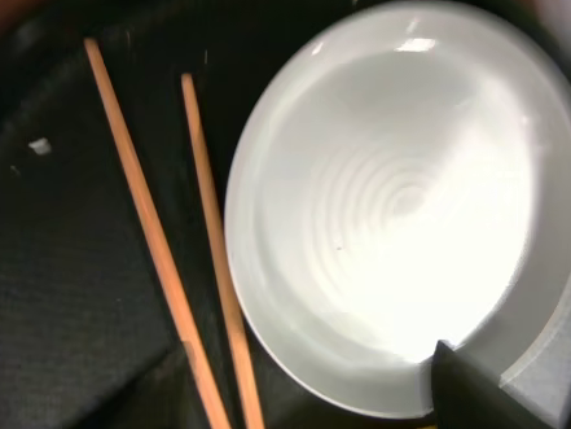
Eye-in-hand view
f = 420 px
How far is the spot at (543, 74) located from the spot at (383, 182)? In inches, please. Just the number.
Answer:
3.7
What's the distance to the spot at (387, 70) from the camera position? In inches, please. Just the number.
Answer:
7.6
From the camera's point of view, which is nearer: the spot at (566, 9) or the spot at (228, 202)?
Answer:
spot at (228, 202)
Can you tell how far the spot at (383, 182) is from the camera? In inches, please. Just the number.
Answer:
8.0
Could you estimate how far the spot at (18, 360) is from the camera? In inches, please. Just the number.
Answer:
6.9
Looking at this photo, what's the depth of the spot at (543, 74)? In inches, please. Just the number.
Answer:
7.7
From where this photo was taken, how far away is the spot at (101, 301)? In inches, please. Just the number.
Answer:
7.1
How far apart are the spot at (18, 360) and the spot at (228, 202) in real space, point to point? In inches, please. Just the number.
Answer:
4.2
